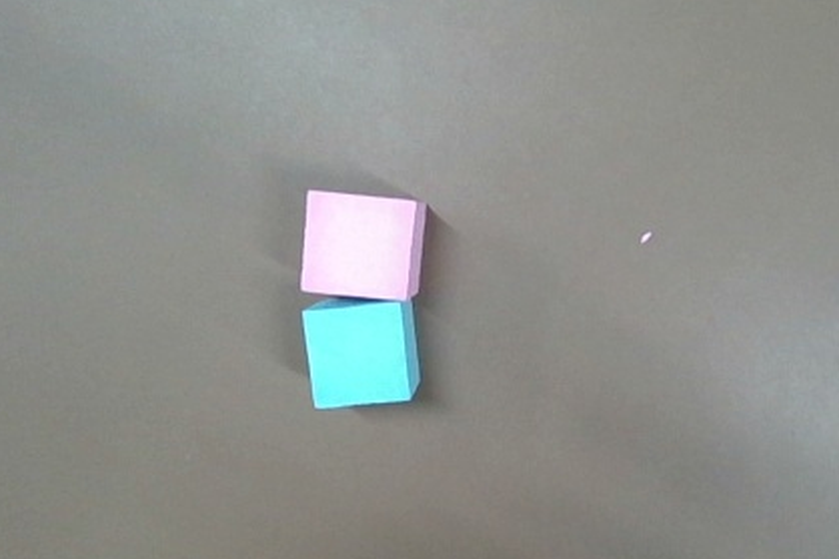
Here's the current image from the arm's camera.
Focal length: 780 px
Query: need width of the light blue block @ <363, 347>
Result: 63 millimetres
